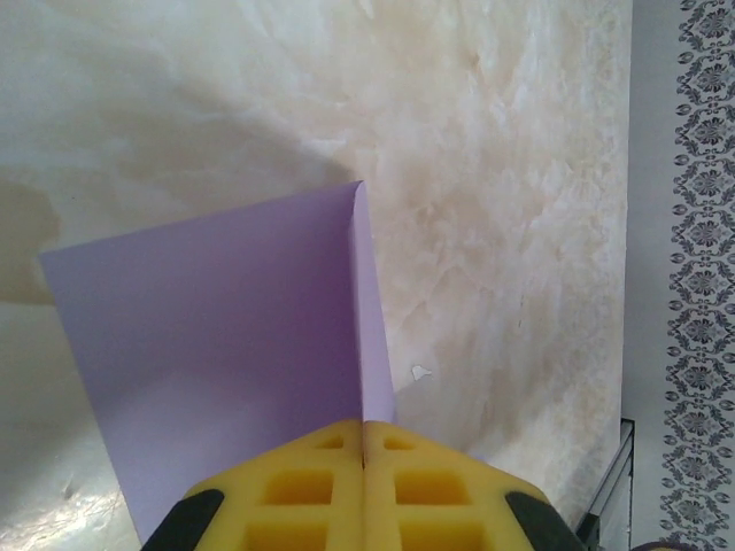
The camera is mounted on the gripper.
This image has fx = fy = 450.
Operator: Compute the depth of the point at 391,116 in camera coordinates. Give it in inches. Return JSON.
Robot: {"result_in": 6.8}
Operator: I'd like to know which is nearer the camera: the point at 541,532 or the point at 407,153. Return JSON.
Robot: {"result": "point at 541,532"}
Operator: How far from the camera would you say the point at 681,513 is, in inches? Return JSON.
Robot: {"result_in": 22.9}
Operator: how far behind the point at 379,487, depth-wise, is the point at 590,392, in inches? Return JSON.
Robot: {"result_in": 14.2}
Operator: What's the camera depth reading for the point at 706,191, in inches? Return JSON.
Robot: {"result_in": 20.8}
